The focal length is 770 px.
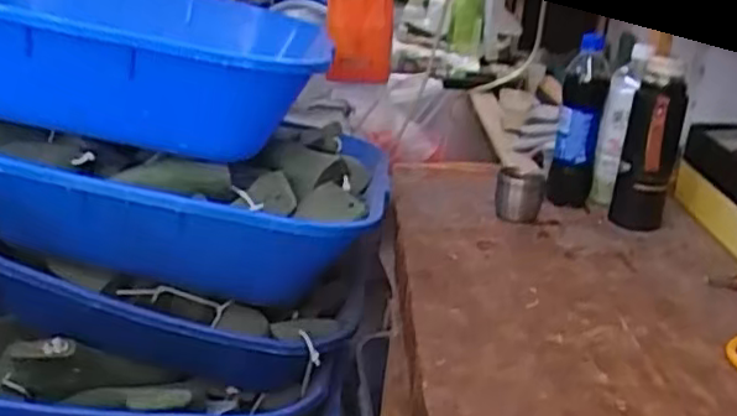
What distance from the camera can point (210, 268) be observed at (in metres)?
1.012

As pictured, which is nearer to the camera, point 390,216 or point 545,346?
point 545,346

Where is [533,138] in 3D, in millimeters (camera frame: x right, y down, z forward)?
(284, -120, 1324)

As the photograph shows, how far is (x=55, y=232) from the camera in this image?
3.367ft

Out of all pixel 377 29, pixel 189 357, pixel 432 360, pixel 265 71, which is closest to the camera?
pixel 432 360

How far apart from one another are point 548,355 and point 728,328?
0.716 ft

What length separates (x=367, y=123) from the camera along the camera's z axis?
176.8cm

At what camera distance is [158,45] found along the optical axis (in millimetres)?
996

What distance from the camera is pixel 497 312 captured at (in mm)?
764

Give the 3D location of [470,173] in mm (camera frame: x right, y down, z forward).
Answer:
(148, -49, 1117)

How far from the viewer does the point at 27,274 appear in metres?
1.030

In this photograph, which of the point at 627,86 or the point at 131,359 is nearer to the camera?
the point at 627,86

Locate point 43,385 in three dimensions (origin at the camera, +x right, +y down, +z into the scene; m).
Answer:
(-0.468, 0.256, 1.111)

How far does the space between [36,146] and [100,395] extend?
0.368 metres

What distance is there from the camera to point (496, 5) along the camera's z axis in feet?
5.390

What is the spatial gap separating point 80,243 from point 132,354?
0.186m

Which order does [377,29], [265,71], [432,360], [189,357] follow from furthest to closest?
[377,29] → [189,357] → [265,71] → [432,360]

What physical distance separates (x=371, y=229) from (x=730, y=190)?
1.680ft

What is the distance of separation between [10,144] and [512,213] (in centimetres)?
71.7

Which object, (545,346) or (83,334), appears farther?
(83,334)

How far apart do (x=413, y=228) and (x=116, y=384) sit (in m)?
0.544

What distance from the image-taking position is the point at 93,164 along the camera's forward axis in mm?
1109

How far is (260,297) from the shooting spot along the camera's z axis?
1.079m
